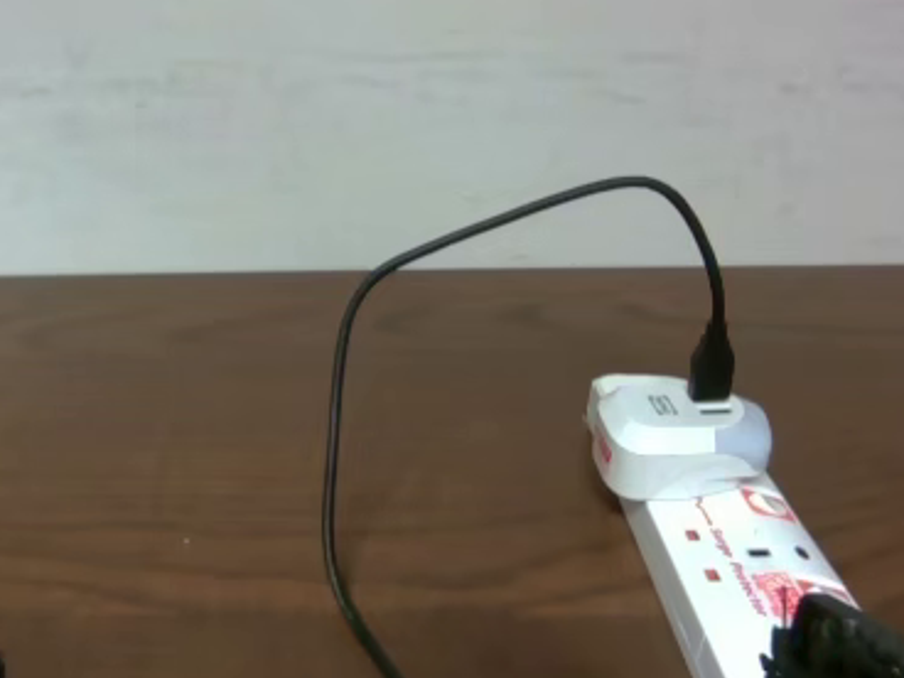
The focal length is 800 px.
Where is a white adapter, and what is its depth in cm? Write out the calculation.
Position in the image: (733, 556)
Opposite edges: (652, 580), (794, 517)
Apparent span = √((794 - 652)² + (580 - 517)²) = 155 px
Actual span ≈ 6.1 cm
Depth = focal length · actual span / apparent span = 800 · 6.1 / 155 = 31.5 cm
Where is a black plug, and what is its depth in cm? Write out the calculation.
Position in the image: (711, 367)
Opposite edges: (711, 323), (711, 401)
Apparent span = 401 - 323 = 78 px
Actual span ≈ 3.3 cm
Depth = focal length · actual span / apparent span = 800 · 3.3 / 78 = 33.8 cm
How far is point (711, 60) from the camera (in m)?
0.532
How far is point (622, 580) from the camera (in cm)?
32.4
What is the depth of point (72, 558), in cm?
35.1
